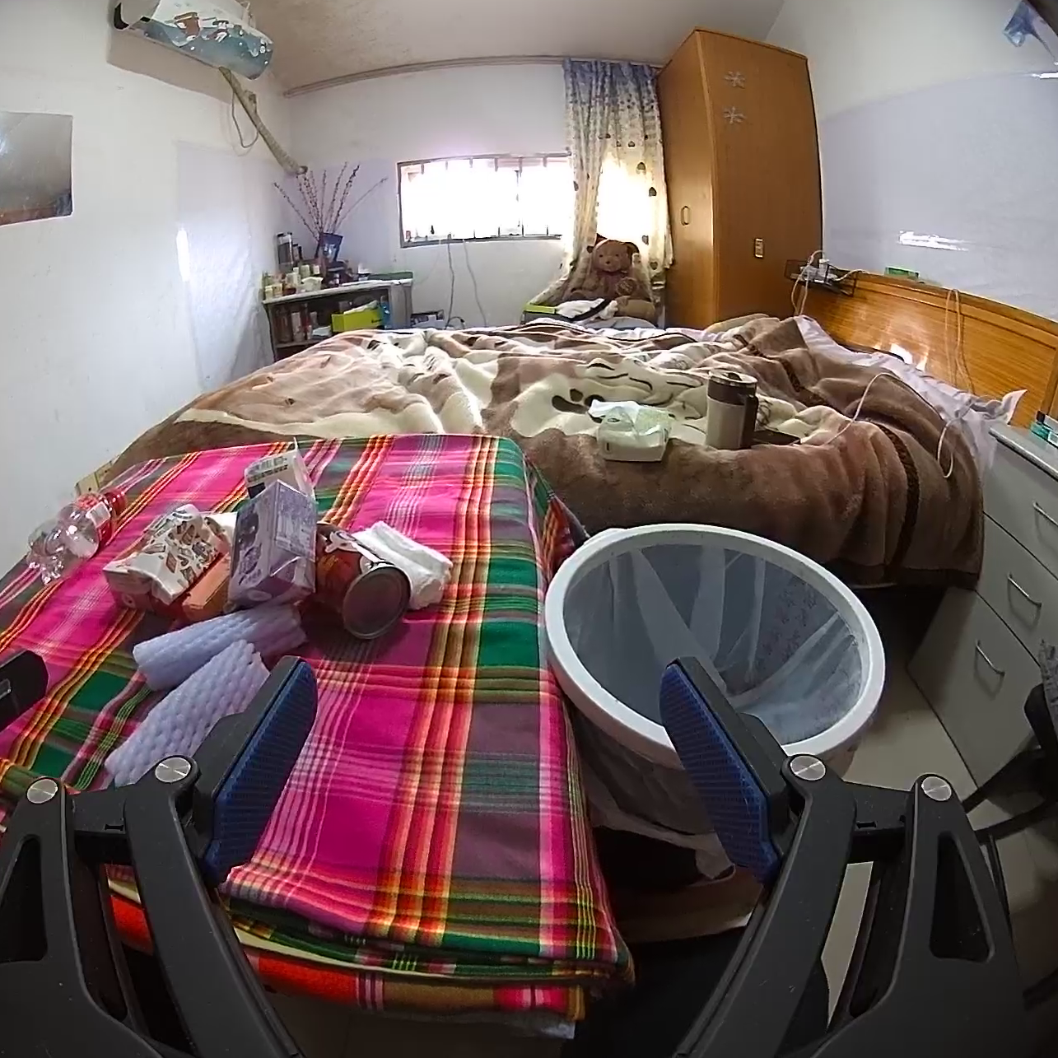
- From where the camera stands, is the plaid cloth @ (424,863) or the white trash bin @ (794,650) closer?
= plaid cloth
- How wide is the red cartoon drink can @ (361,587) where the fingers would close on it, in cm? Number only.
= 4.2
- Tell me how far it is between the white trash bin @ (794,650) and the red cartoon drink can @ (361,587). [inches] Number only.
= 13.5
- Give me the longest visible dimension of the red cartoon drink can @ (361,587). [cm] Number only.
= 6.4
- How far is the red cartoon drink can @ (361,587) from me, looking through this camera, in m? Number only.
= 0.292
